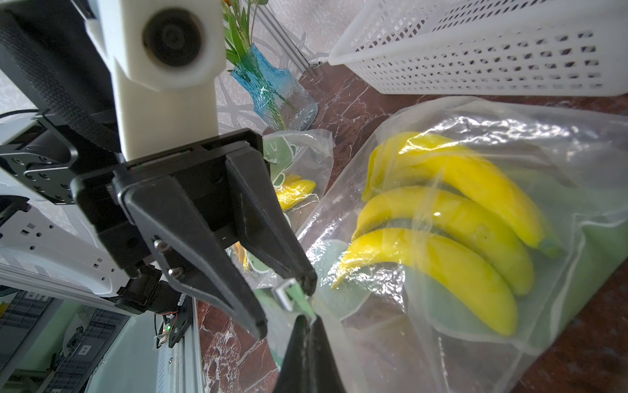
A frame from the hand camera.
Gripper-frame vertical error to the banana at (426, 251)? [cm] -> Shift 2.4 centimetres down.
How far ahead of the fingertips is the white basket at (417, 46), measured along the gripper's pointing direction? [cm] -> 18.2 centimetres along the approach axis.
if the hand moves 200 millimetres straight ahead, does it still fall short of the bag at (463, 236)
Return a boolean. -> false
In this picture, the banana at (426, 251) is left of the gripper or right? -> Right!
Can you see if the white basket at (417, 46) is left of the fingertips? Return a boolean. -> false
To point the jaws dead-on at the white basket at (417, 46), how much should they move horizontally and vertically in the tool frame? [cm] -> It's 10.2 centimetres right and 11.4 centimetres up.
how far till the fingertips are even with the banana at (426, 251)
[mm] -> That'd be 75 millimetres.
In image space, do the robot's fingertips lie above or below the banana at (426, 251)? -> The robot's fingertips appear below the banana at (426, 251) in the picture.
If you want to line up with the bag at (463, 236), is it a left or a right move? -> Looks like right.
